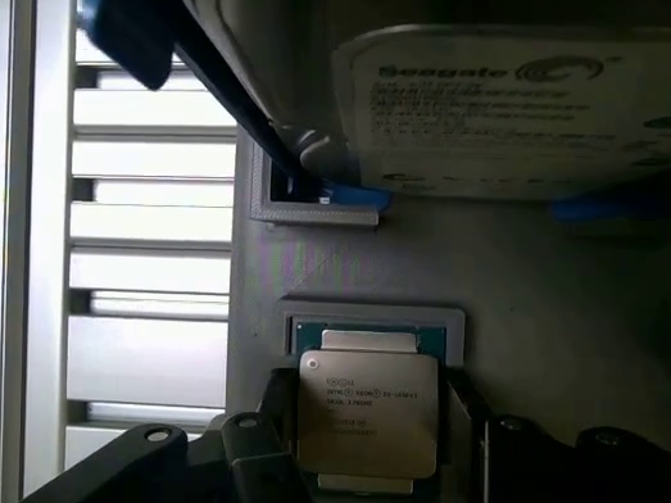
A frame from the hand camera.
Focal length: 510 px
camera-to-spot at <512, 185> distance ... 12.4 centimetres
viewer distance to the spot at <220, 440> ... 10.3 centimetres
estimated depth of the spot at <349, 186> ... 14.8 centimetres
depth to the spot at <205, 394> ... 17.6 centimetres
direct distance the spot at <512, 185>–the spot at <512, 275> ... 4.6 centimetres
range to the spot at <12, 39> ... 17.5 centimetres
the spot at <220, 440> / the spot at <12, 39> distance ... 16.3 centimetres
